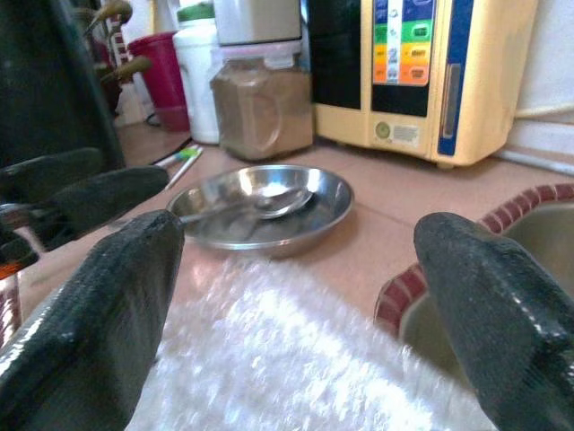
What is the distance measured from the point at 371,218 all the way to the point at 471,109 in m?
0.144

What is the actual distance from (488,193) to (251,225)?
0.235 m

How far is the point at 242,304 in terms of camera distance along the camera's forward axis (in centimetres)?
18.6

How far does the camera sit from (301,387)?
0.141 m

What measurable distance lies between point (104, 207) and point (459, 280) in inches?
8.03

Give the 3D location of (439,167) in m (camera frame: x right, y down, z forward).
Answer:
(0.177, -0.050, 0.408)

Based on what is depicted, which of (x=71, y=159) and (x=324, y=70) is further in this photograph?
(x=324, y=70)

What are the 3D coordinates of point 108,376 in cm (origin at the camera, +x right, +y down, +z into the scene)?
(-3.0, 2.8, 6.0)

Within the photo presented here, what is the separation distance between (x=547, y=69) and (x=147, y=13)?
730 mm

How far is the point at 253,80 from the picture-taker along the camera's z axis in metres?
0.433

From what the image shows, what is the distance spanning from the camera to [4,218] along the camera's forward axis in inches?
7.01

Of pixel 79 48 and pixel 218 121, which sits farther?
pixel 218 121

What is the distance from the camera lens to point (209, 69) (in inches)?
20.62

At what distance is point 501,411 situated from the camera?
2.59 inches

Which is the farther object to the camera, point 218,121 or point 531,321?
point 218,121

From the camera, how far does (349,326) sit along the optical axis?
0.157 metres

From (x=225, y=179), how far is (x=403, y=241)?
188 mm

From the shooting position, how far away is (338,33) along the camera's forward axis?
0.421 m

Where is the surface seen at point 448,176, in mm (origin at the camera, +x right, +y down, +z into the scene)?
(182, -38, 392)

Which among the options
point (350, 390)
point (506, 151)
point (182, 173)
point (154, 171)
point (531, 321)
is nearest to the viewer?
point (531, 321)

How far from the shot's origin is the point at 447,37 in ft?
1.078

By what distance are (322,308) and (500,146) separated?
0.337m

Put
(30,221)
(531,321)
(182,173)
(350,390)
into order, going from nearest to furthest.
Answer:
(531,321) → (350,390) → (30,221) → (182,173)
